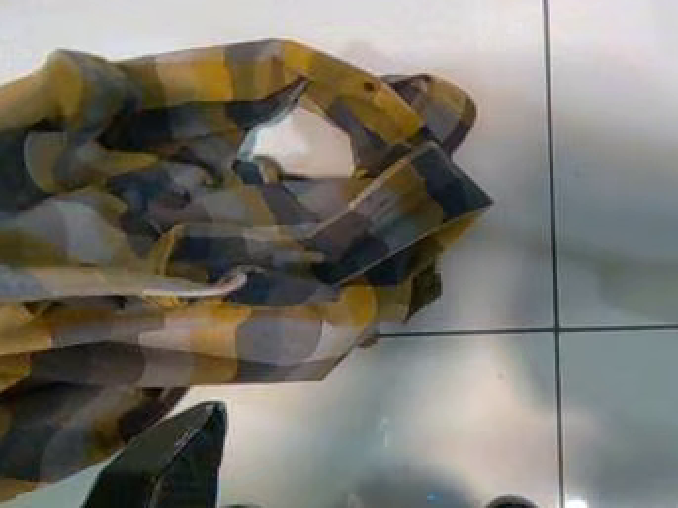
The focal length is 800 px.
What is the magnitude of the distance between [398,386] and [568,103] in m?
0.301

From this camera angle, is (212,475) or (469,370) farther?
(469,370)

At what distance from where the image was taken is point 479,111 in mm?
745

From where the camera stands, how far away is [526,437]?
690 mm

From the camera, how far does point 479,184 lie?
2.420 feet

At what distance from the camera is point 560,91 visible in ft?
2.398

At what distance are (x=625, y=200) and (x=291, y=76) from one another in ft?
1.030

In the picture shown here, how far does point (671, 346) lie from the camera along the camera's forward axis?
2.216 feet

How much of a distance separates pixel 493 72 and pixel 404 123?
98mm

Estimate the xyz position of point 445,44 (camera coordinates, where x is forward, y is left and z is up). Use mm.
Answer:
(759, -101, 195)

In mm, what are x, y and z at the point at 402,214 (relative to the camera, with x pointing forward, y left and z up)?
(643, -51, 32)

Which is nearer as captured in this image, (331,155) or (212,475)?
(212,475)

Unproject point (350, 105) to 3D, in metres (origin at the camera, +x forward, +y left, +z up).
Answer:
(0.742, -0.012, 0.134)

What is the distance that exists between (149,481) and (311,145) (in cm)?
70.1

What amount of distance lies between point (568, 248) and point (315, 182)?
0.238 meters

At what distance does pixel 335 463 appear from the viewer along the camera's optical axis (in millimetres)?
723

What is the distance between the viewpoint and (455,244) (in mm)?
731

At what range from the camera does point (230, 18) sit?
0.815m

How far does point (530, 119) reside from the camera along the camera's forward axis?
0.734 metres

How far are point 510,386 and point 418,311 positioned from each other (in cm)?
10.7
